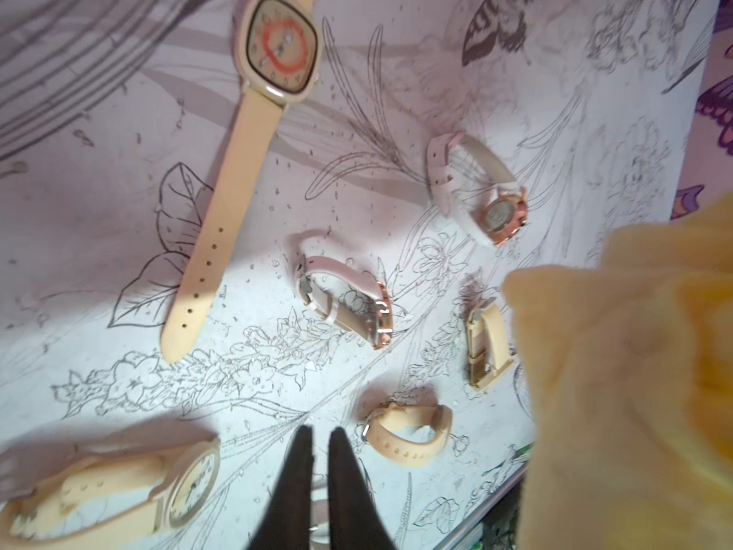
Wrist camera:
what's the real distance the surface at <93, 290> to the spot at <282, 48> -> I get 11.4 centimeters.
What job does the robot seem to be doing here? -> It seems to be picking up or sorting wristwatches spread out on a patterned surface.
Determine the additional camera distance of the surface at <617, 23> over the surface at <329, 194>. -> The surface at <617, 23> sits 12.0 centimeters further back.
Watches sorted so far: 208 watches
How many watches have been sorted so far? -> So far, 208 watches have been sorted.
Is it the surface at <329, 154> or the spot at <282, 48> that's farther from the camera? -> The surface at <329, 154> is further away.
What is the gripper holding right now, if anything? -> Nothing that can be seen.
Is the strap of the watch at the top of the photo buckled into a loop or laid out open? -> It is unfastened and laid out straight.
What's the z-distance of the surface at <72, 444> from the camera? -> Maybe 11.0 centimeters.
